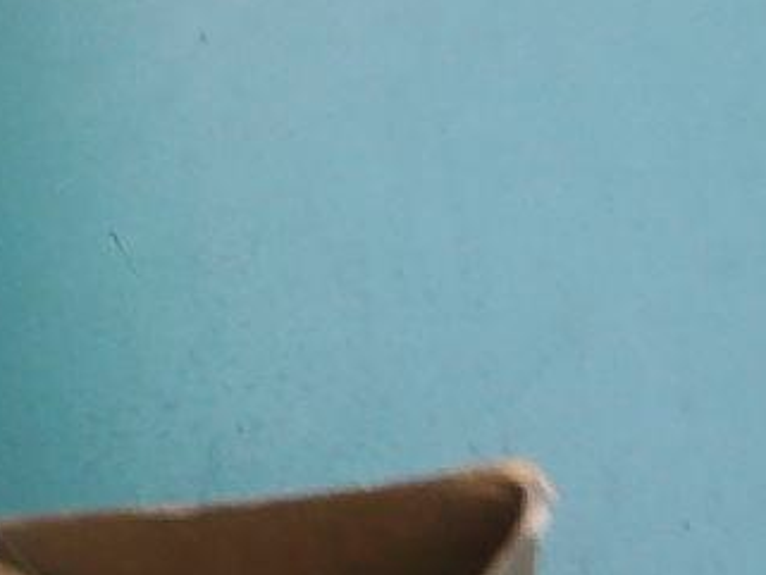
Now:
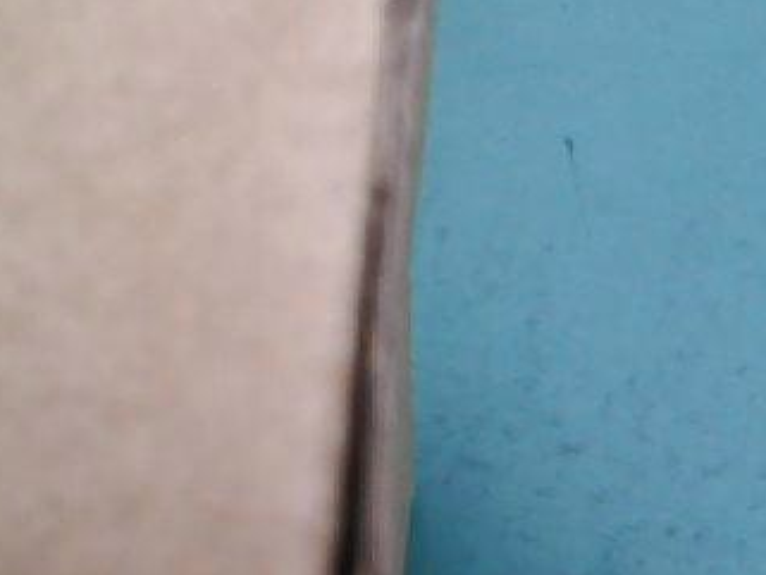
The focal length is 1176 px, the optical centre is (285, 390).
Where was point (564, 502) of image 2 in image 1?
[177, 435]
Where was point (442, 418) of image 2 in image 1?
[92, 416]
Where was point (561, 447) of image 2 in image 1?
[165, 405]
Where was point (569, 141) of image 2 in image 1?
[112, 235]
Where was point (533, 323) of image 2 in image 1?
[126, 342]
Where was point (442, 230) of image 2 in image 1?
[56, 309]
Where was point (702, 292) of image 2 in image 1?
[213, 291]
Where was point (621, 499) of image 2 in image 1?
[208, 421]
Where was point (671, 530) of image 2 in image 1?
[240, 427]
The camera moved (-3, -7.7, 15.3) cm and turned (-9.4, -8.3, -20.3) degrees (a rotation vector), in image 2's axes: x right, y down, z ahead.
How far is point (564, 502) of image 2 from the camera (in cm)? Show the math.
Match in image 1: (177, 435)
Lens distortion: small
Without the rotation = (177, 435) rotated by (9.4, 8.3, 20.3) degrees = (370, 235)
Disparity in y = 235 - 502 = -267 px
Pixels from centre = 235 - 390 = -155 px
Depth = (focal length * move down - pixels from centre * move ahead) / disparity = (1176 * (-7.7) - (-155) * 15.3) / (-267) = (-9055.2 - (-2371.5)) / (-267) = -6683.7 / (-267) = 25.0 cm
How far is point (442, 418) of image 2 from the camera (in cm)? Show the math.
Match in image 1: (92, 416)
Lens distortion: small
Without the rotation = (92, 416) rotated by (9.4, 8.3, 20.3) degrees = (296, 187)
Disparity in y = 187 - 418 = -231 px
Pixels from centre = 187 - 390 = -203 px
Depth = (focal length * move down - pixels from centre * move ahead) / disparity = (1176 * (-7.7) - (-203) * 15.3) / (-231) = (-9055.2 - (-3105.9)) / (-231) = -5949.3 / (-231) = 25.8 cm
